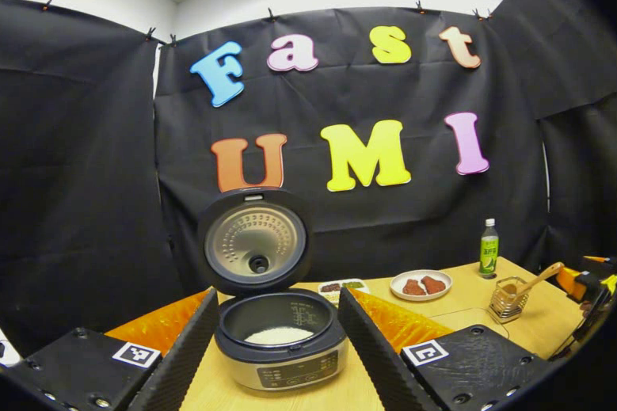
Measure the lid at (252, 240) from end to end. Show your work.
Physical size ~ 21.5 cm
Opposite edges: (198, 244), (310, 237)
Size in the image = sqrt((310 - 198)**2 + (244 - 237)**2) = 112 px
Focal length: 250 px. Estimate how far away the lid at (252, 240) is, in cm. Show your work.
Depth = focal length * physical size / size in the image = 250 * 21.5 / 112 = 48.0 cm
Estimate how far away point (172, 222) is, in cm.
103.1
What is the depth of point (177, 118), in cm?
105.4
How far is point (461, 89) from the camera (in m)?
0.867
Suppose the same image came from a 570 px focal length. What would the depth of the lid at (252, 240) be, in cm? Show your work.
Depth = focal length * physical size / size in the image = 570 * 21.5 / 112 = 109.4 cm
